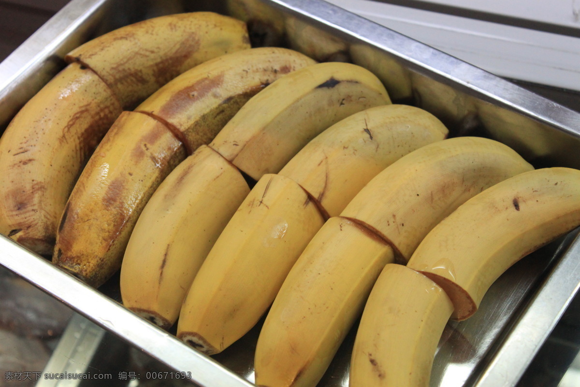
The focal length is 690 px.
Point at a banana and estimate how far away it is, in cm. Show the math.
Position in the image: (293, 216)
Opposite edges: (180, 337), (400, 105)
Size in pixels = sqrt((400 - 180)**2 + (337 - 105)**2) = 320 px
True size ~ 16.5 cm
Depth = focal length * true size / size in pixels = 690 * 16.5 / 320 = 35.6 cm
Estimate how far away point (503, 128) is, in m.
0.402
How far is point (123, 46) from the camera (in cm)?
42.7
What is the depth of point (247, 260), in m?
0.346
